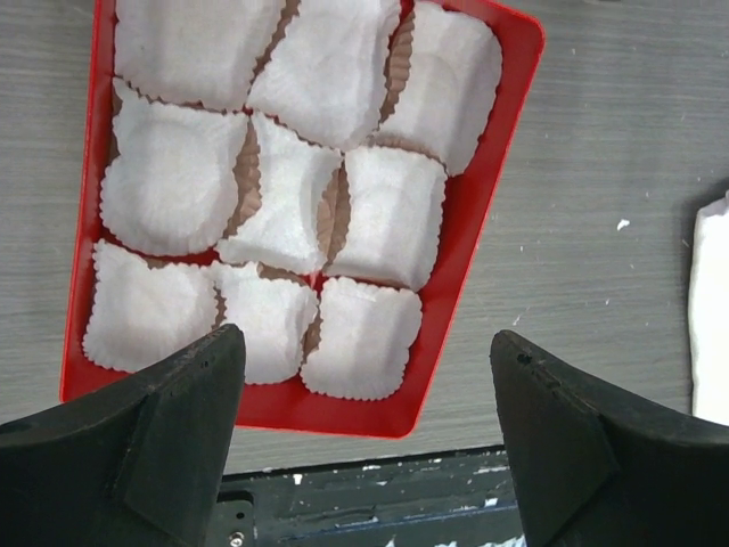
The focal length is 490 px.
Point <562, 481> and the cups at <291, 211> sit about 22.6 centimeters from each other.
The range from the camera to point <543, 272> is 36.1 centimeters.
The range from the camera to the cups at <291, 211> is 28.9 centimeters.
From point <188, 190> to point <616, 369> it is 36.3 centimeters.
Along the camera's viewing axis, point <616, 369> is 41.1 centimeters out.
